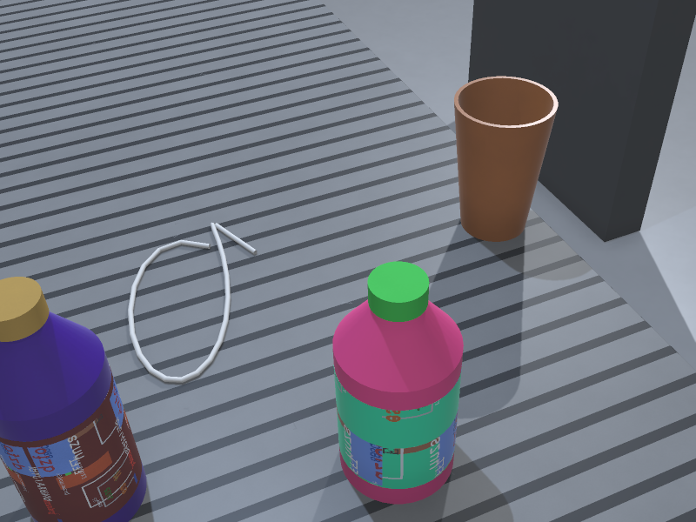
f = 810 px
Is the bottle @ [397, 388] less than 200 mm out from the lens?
no
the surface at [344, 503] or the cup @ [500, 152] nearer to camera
surface at [344, 503]
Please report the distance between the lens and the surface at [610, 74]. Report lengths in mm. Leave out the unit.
1655
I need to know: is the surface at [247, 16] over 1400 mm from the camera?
no
